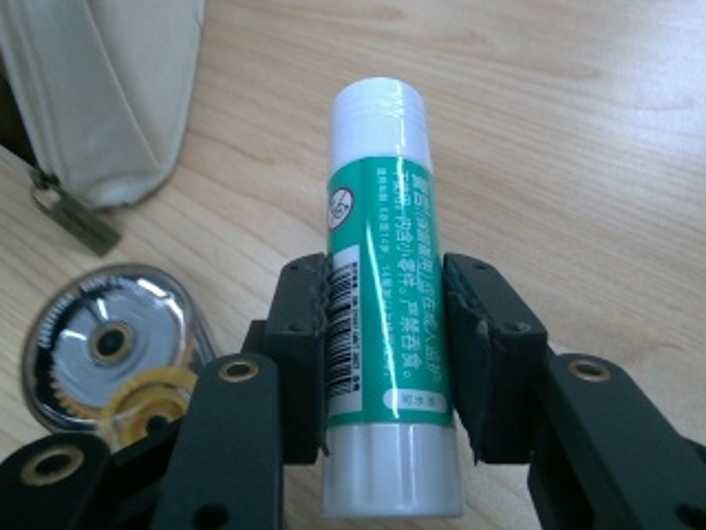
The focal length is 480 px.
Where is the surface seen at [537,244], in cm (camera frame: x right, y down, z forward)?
(5.7, -0.7, 14.9)

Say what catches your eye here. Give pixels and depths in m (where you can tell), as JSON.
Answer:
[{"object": "green-and-white glue stick", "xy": [387, 288], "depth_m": 0.090}, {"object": "clear round correction tape dispenser", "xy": [104, 354]}]

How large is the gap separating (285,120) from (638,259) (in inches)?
5.07

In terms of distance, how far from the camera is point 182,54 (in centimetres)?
18.4

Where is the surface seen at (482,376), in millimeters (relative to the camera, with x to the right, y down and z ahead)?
(20, 18, 76)

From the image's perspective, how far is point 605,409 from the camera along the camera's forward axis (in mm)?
62

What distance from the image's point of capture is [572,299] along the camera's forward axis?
0.140 meters

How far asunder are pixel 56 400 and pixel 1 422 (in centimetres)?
3.0

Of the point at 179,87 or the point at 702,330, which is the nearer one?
the point at 702,330

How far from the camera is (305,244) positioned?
0.155 meters

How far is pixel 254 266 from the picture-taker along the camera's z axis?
0.152m

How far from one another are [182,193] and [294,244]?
4.7 cm

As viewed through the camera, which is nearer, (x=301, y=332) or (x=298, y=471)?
(x=301, y=332)

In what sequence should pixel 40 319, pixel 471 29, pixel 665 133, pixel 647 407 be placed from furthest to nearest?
pixel 471 29
pixel 665 133
pixel 40 319
pixel 647 407

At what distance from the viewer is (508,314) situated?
0.252 ft

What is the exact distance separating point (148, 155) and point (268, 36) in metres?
0.090

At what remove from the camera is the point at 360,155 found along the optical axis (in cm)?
10.9

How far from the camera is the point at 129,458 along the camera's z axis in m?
0.062
